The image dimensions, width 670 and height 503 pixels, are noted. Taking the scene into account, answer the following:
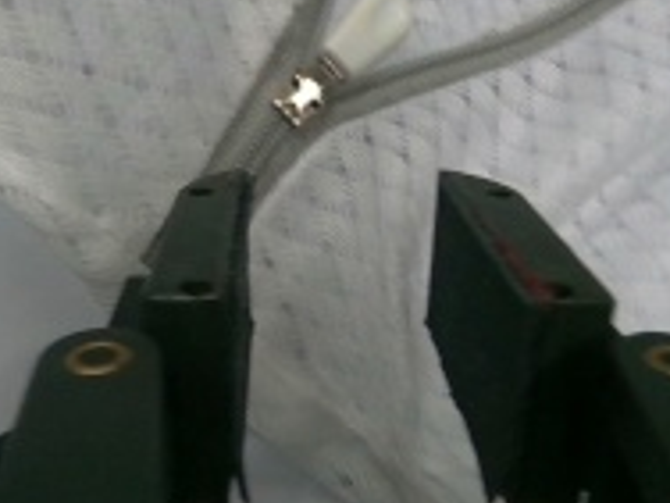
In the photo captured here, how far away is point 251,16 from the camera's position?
0.326ft

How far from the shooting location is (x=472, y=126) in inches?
5.02

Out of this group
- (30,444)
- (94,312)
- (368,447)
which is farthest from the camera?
(94,312)

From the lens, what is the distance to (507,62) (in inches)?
5.50

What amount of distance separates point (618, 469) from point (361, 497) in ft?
0.19

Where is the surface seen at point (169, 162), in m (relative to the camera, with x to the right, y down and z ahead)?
(-0.022, -0.012, 0.101)

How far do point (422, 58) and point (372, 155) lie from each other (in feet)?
0.09

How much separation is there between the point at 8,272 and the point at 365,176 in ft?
0.22

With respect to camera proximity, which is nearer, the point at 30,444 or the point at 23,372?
the point at 30,444

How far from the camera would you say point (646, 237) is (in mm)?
140

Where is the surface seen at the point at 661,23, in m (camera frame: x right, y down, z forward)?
(0.061, -0.043, 0.149)

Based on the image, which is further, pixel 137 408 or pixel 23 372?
pixel 23 372

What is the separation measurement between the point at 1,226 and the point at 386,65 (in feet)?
0.24

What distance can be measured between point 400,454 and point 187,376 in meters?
0.04

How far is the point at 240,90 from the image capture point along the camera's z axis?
0.10 m

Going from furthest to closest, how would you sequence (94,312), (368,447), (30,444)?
1. (94,312)
2. (368,447)
3. (30,444)

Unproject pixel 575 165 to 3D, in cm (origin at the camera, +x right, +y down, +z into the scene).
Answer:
(4.0, -1.5, 13.4)

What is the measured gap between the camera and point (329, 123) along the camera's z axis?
11.4 centimetres

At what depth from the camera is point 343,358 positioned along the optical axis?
0.11 meters

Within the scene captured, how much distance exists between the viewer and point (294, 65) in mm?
106

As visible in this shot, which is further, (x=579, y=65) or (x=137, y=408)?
(x=579, y=65)

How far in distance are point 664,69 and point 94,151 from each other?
4.19 inches

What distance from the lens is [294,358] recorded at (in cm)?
10.7
